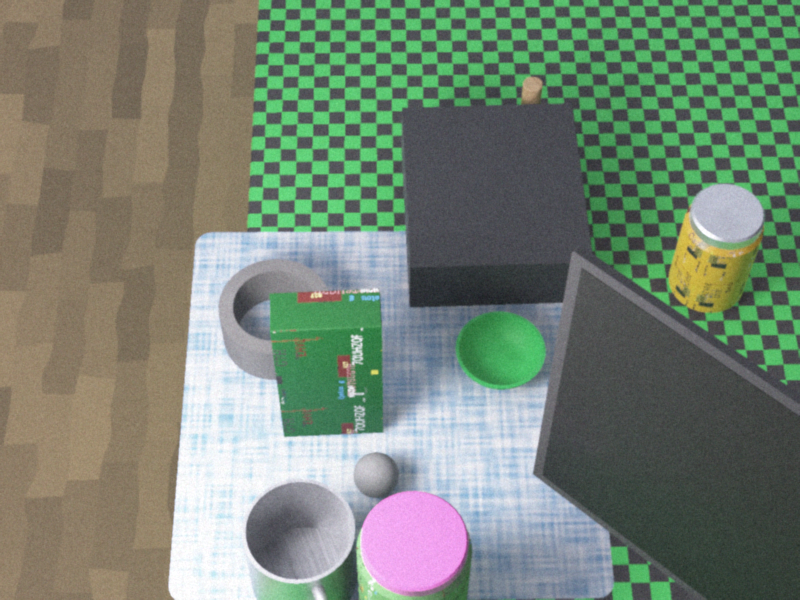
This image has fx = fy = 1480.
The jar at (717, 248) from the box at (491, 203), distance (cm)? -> It comes to 21cm.
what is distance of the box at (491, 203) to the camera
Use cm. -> Depth: 139cm.
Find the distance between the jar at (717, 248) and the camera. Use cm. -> 132cm, roughly.
